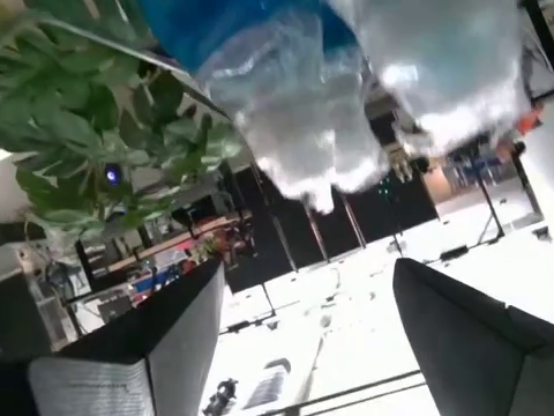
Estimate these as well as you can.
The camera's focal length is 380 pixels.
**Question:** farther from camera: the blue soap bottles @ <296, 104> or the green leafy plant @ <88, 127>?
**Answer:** The green leafy plant is the more distant one.

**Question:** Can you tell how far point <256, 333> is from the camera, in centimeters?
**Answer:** The camera is 440.2 cm from point <256, 333>.

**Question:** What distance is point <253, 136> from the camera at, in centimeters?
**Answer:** Roughly 13.3 cm.

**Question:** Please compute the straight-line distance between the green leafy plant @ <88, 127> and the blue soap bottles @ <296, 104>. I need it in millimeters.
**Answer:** Around 130 mm, point to point.

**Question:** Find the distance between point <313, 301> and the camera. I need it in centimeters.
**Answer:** 438.1 cm or so.

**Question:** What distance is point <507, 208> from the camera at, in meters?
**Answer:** I'd estimate 4.023 m.

